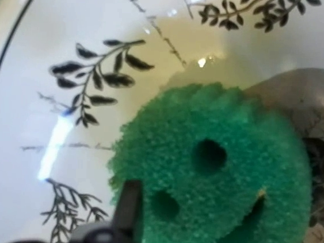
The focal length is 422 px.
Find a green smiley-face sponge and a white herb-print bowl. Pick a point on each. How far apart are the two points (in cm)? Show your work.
Green smiley-face sponge: at (206, 191), depth: about 17.7 cm
White herb-print bowl: at (11, 122), depth: about 21.4 cm
Gap in the image plane: about 10.2 cm
Depth gap = 21.4 - 17.7 = 3.7 cm
Total distance = sqrt(gap in the image plane^2 + depth gap^2) = sqrt(10.2^2 + 3.7^2) = 10.9 cm
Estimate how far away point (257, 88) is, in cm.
20.7
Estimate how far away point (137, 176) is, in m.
0.18
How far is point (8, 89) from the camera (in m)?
0.20
